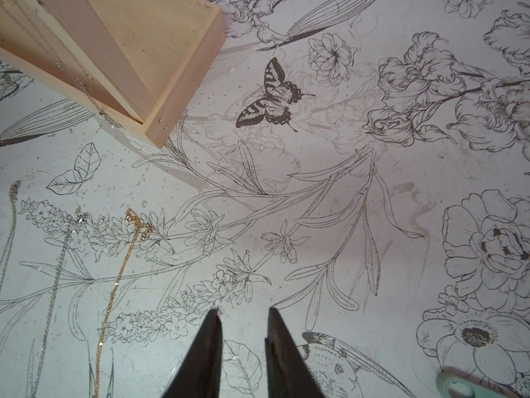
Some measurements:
Forward gap along the gripper's pointing direction between gripper tips and the jewelry display stand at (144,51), in mm? No need to be exact. Don't use digits. Answer: Two hundred fifty-three millimetres
Is the tool tip left of the jewelry display stand? Answer: No
In the end effector frame, what up/down move lines me up with the jewelry display stand, in mm? No need to be exact. Don't use digits. Answer: One hundred twelve millimetres up
